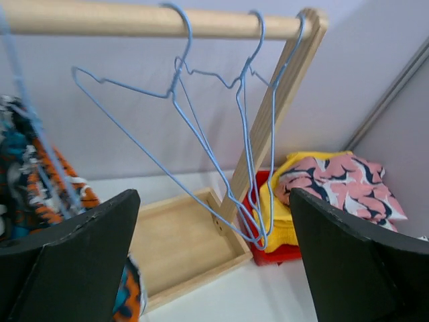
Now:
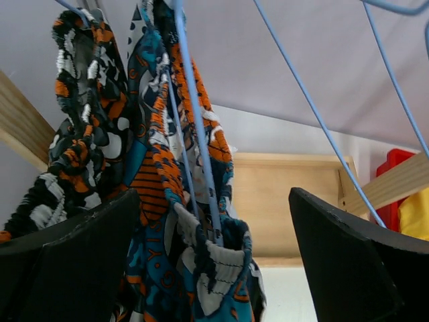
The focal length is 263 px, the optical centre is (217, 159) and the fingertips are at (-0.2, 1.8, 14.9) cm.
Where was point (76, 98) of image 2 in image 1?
out of view
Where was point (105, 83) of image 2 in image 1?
out of view
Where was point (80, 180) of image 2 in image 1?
out of view
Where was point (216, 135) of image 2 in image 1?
[86, 191]
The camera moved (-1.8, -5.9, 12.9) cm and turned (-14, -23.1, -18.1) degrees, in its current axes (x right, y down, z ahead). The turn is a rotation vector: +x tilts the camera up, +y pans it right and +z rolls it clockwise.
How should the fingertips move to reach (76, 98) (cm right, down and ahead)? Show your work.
Same point in image 1: out of view, so can't triangulate
Estimated depth ≈ 24.5 cm
Right of the camera = (x - centre x) * depth / focal length = (76 - 217) * 24.5 / 263 = -13.1 cm
Down from the camera = (y - centre y) * depth / focal length = (98 - 159) * 24.5 / 263 = -5.7 cm
Offset = (right, down, depth) - fingertips = (-13.1, -5.7, 24.5) - (-0.2, 1.8, 14.9) = (-12.9, -7.5, 9.6) cm
Between the fingers? no
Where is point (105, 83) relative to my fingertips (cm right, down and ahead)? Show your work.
Same point in image 1: out of view, so can't triangulate
Estimated depth ≈ 25.0 cm
Right of the camera = (x - centre x) * depth / focal length = (105 - 217) * 25.0 / 263 = -10.6 cm
Down from the camera = (y - centre y) * depth / focal length = (83 - 159) * 25.0 / 263 = -7.2 cm
Offset = (right, down, depth) - fingertips = (-10.6, -7.2, 25.0) - (-0.2, 1.8, 14.9) = (-10.4, -9.0, 10.1) cm
Between the fingers? no
